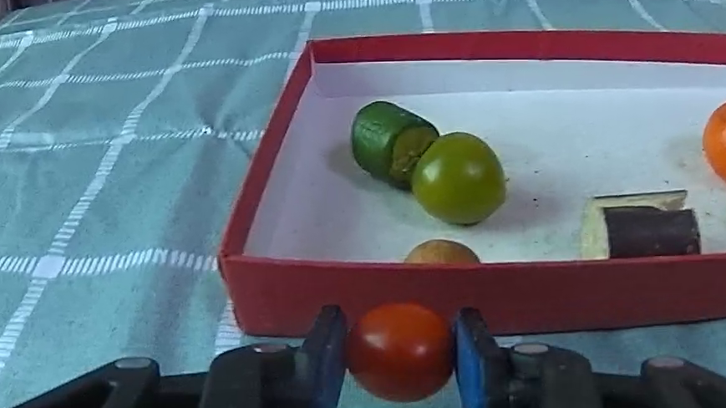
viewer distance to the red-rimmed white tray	31.6 cm.
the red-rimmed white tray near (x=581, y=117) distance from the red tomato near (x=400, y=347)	21.8 cm.
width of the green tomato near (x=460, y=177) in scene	3.4 cm.
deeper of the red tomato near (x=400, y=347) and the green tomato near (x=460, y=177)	The green tomato.
